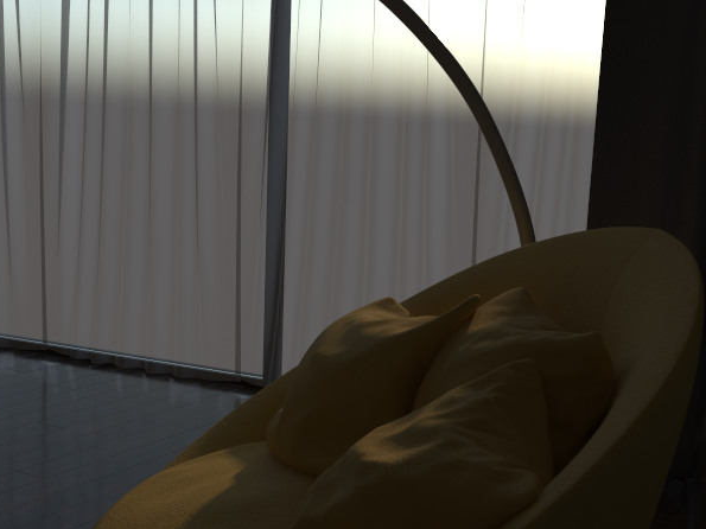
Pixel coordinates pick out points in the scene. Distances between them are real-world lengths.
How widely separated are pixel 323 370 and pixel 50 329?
10.5ft

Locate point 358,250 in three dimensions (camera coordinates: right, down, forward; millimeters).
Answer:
(28, -56, 4359)

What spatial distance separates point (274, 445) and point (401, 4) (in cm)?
124

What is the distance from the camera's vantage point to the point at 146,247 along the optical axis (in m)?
4.88

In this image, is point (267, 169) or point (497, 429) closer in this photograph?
point (497, 429)

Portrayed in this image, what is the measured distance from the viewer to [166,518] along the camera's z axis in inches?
80.7

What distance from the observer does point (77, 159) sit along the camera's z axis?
16.4ft

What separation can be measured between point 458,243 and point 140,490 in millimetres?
2089

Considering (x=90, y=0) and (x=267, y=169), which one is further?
(x=90, y=0)

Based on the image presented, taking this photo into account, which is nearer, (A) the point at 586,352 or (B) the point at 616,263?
(A) the point at 586,352

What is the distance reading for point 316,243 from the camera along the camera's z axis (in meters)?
4.39

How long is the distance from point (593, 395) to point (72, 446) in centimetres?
248

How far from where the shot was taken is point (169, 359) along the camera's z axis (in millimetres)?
4863

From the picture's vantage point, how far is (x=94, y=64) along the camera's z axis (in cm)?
487

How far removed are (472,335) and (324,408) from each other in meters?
0.36

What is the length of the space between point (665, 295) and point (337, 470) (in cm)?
64

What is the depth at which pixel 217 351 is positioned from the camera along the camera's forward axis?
471 cm

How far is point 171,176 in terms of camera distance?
475 centimetres

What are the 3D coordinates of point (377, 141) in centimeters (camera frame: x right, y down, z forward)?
(10, -49, 419)

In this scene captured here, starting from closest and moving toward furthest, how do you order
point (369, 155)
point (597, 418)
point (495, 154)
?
point (597, 418), point (495, 154), point (369, 155)

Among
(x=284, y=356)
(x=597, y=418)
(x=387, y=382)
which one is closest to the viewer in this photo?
(x=597, y=418)

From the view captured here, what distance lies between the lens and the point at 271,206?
176 inches

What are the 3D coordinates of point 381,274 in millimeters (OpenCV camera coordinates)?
(119, 42, 4275)
